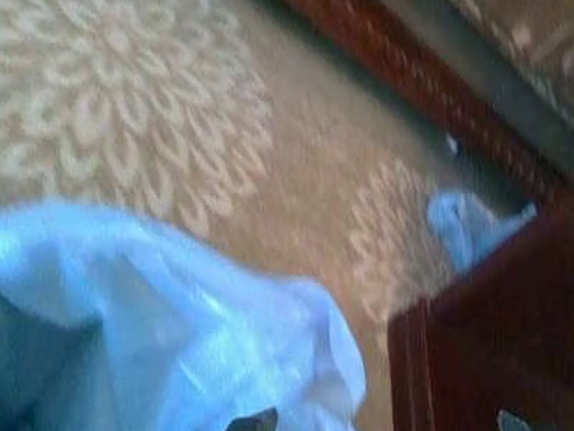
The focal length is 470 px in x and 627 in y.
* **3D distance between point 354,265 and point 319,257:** 6.6cm
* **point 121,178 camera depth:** 58.1cm
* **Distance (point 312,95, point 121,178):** 37.5cm
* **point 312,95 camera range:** 84.5cm
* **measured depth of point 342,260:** 72.4cm
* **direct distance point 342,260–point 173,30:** 34.9cm
